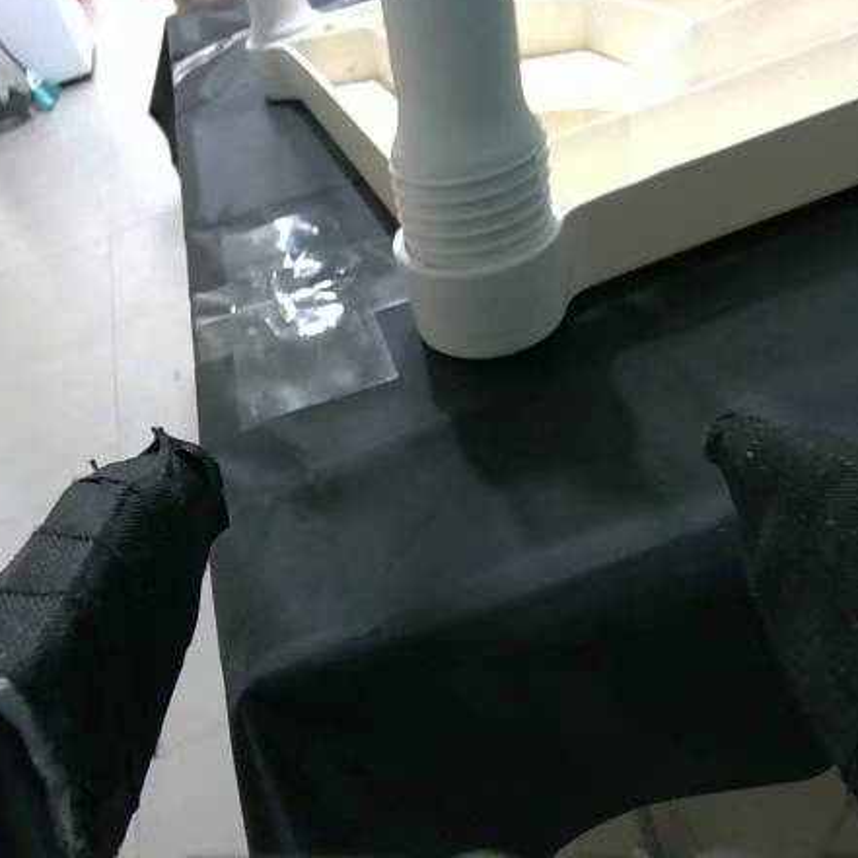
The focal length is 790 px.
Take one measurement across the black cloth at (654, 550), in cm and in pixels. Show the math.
Physical size ≈ 14.7 cm
Endpoints: (582, 296), (722, 788)
Size in the image = √((722 - 582)² + (788 - 296)²) = 512 px
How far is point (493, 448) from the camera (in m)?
0.22
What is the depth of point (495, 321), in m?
0.24
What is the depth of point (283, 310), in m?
0.31
